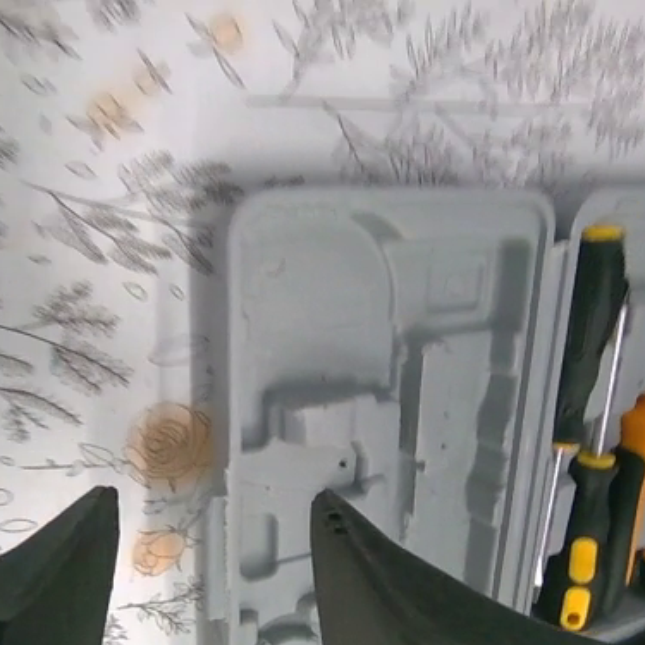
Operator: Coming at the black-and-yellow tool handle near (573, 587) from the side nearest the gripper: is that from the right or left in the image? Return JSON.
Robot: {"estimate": "left"}
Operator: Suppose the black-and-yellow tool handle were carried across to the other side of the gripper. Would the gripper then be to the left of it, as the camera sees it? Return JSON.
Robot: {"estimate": "no"}
